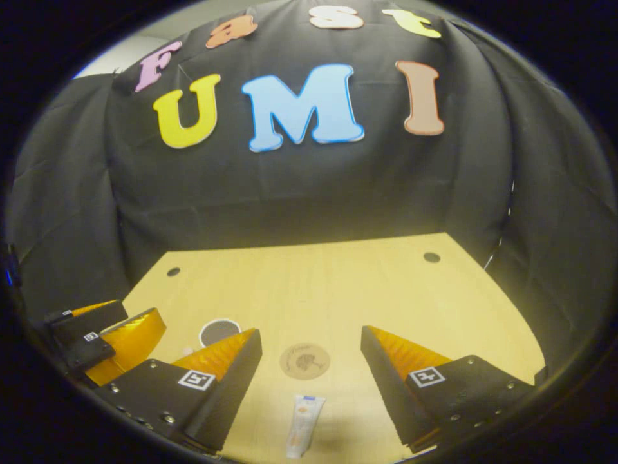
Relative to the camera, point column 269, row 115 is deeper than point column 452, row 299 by 11.7 cm.
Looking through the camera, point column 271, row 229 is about 67.5 cm away.
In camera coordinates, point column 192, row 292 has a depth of 48.4 cm.
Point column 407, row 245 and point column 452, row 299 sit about 28.8 cm from each other.
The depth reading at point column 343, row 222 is 66.5 cm.
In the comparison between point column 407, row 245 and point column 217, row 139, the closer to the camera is point column 217, row 139.
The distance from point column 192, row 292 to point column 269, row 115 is 59.8 cm.
